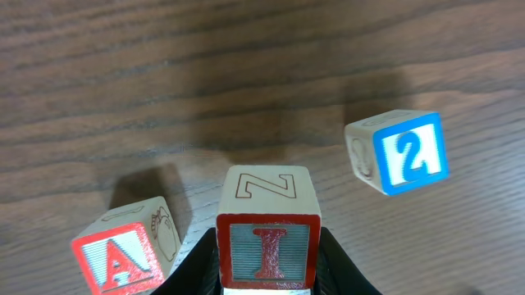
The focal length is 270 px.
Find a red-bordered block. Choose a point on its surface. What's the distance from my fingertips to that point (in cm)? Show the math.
Where the fingertips would meet: pixel (261, 242), depth ≈ 9.5 cm
Red-bordered block: pixel (113, 252), depth ≈ 10.6 cm
Ahead = object depth − fingertip depth = 10.6 − 9.5 = 1.1 cm
Right of the fingertips ≈ -5.9 cm
Down from the fingertips ≈ 0.8 cm
Straight-line distance = √(ahead² + right² + down²) = √(1.1² + (-5.9)² + 0.8²) = 6.1 cm
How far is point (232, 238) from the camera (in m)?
0.077
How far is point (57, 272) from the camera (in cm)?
13.6
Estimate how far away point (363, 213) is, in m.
0.146
